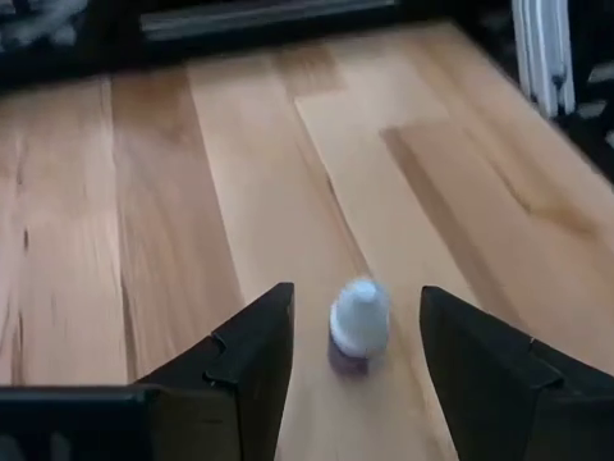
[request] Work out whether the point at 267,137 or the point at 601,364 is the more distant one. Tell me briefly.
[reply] Farther: the point at 267,137
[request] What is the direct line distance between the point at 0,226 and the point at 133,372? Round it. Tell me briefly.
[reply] About 10 centimetres apart.
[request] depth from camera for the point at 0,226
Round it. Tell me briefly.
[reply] Somewhere near 18 centimetres.
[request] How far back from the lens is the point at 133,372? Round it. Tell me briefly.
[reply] Roughly 15 centimetres.
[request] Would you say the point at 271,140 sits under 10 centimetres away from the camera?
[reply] no
